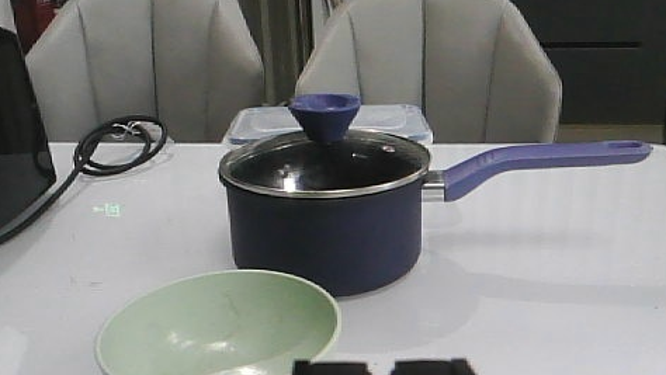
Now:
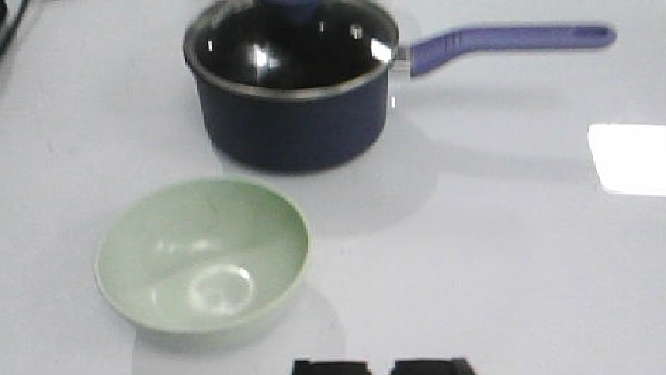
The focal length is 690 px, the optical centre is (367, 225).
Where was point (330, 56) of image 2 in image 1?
[363, 168]
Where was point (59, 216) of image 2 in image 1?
[69, 335]
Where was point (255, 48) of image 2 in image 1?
[287, 173]
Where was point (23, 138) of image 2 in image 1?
[46, 273]
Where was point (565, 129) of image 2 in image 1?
[612, 260]
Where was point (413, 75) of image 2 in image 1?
[447, 199]
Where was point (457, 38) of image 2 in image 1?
[489, 157]
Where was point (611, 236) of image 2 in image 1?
out of view
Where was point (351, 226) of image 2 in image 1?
[386, 341]
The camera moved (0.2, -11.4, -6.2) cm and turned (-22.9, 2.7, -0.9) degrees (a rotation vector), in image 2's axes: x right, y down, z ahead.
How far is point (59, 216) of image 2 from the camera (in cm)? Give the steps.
Same point in image 1: (69, 335)
Lens distortion: small
Without the rotation = (69, 335) rotated by (22.9, -2.7, 0.9) degrees = (24, 49)
Shift in y = 49 − 216 = -167 px
Pixels from centre = 49 − 225 = -176 px
Depth = (focal length × move down − pixels from centre × move ahead) ÷ shift = (690 × (-11.4) − (-176) × (-6.2)) ÷ (-167) = (-7866 − 1091.2) ÷ (-167) = -8957.2 ÷ (-167) = 53.6 cm
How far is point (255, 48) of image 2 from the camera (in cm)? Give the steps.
Same point in image 1: (287, 173)
Lens distortion: small
Without the rotation = (287, 173) rotated by (22.9, -2.7, 0.9) degrees = (245, -133)
Shift in y = -133 − 48 = -181 px
Pixels from centre = -133 − 225 = -358 px
Depth = (focal length × move down − pixels from centre × move ahead) ÷ shift = (690 × (-11.4) − (-358) × (-6.2)) ÷ (-181) = (-7866 − 2219.6) ÷ (-181) = -10085.6 ÷ (-181) = 55.7 cm
